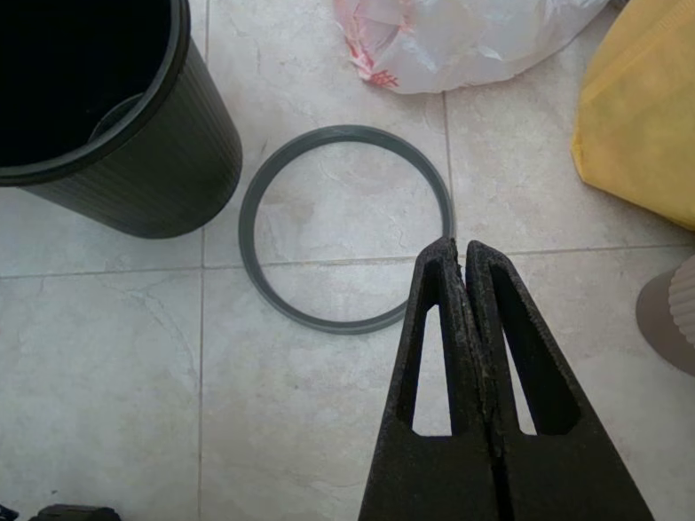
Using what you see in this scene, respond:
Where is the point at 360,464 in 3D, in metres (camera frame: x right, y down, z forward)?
(0.016, 0.227, 0.624)

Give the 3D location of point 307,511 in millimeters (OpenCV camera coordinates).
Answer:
(-42, 274, 616)

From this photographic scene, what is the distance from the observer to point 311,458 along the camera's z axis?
2.062ft

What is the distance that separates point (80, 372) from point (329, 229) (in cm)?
32.6

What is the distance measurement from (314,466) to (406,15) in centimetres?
47.7

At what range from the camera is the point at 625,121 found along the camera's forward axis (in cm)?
57.3

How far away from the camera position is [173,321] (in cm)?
67.9

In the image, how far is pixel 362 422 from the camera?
2.072 feet

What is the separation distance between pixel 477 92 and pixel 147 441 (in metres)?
0.56

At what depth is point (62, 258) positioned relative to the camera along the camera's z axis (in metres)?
0.71

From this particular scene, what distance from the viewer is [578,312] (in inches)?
24.77

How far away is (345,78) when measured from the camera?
0.72 m

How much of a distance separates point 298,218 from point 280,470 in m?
0.29

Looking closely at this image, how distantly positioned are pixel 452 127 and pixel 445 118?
14 mm

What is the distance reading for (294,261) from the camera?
68.0 cm

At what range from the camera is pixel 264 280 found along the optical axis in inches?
26.47

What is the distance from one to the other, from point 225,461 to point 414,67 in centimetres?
47.5

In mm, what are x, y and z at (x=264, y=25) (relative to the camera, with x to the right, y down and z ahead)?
(-102, -296, 740)
